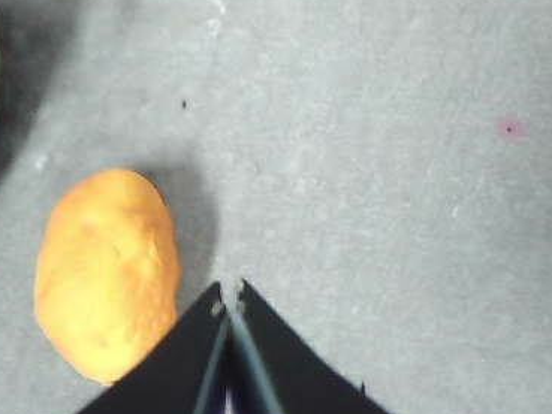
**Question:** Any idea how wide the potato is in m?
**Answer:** 0.064 meters

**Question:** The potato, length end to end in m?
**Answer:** 0.093 meters

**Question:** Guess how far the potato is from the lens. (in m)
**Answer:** 0.282 meters

